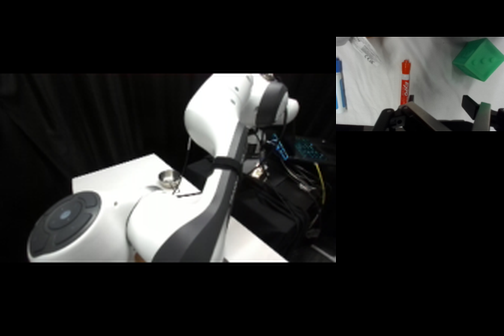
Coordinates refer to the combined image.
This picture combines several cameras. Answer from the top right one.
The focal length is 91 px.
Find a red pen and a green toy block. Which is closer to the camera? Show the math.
Red pen: pixel (405, 82), depth ≈ 19.8 cm
Green toy block: pixel (480, 58), depth ≈ 15.5 cm
Compare the depths: 15.5 < 19.8
Closer to the camera: green toy block
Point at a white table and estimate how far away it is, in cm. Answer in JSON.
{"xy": [437, 79], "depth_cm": 21.5}
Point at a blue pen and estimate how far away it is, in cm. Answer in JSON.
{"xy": [339, 87], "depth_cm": 19.8}
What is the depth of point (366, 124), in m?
0.237
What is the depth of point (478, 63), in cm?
15.8
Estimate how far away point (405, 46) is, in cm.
18.9
